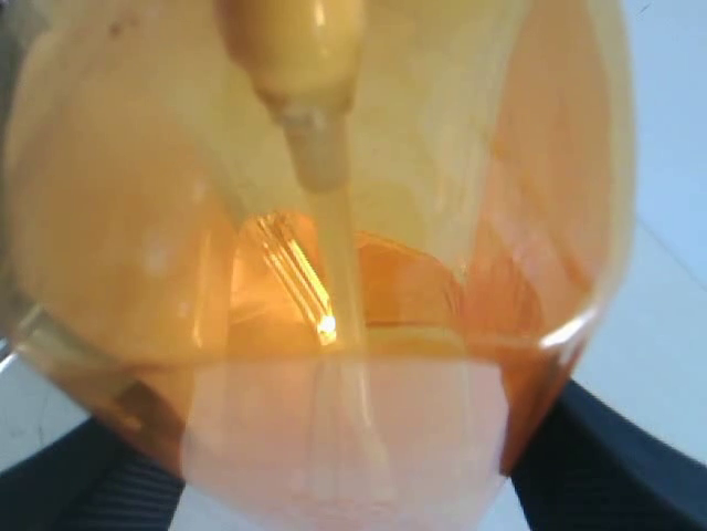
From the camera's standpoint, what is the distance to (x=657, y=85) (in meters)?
0.36

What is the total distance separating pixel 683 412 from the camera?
38.1 centimetres

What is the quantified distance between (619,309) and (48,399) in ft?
1.15

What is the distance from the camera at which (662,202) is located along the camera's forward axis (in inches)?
16.45

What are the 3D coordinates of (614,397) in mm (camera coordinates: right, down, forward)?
(168, 99, 351)

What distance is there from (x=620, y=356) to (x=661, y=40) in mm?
204

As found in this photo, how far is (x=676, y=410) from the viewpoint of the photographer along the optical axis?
37.8 cm

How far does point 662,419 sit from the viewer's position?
367 millimetres

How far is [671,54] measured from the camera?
34.4cm

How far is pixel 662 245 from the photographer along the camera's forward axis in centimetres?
44.2

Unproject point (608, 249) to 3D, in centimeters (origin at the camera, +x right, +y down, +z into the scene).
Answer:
(17.6, 0.5, 37.6)

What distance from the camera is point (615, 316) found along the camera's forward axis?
0.38 meters

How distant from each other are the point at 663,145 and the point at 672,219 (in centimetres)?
6.9

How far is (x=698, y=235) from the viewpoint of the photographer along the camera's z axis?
423 mm

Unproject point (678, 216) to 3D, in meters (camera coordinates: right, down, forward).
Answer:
(0.249, -0.020, 0.418)
